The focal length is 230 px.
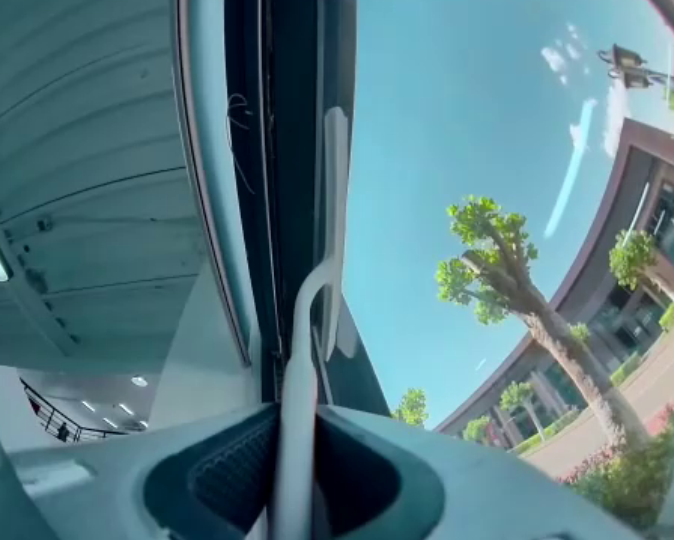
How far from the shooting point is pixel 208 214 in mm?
233

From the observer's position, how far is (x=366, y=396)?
1.284ft

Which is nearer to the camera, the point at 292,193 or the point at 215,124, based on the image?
the point at 215,124

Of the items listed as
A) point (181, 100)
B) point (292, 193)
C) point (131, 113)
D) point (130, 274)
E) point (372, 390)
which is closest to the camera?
point (181, 100)

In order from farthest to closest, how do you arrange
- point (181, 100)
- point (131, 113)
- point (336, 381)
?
point (131, 113), point (336, 381), point (181, 100)

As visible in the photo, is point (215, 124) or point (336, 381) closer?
point (215, 124)

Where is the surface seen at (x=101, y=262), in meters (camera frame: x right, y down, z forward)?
(-1.571, -0.097, 1.063)

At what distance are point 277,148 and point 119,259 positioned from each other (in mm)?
1611

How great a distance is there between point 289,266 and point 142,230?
53.00 inches

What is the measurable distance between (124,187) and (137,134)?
1.010 ft

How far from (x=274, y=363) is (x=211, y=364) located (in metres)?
0.16

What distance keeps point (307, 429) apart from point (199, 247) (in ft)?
4.76

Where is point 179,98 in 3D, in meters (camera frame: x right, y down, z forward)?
(-0.141, -0.170, 0.161)

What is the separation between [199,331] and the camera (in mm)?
482

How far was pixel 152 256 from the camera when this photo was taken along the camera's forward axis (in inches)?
46.33

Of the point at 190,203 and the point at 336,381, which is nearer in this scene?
the point at 336,381

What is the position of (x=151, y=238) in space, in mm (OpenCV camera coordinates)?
(-1120, -223, 1120)

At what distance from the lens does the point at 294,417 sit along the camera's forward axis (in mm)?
87

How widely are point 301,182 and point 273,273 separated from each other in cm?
12.4

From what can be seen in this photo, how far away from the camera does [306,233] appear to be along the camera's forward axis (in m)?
0.33

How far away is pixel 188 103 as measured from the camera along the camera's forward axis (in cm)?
16.8

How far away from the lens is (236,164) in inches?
9.09

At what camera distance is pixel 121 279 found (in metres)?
1.17
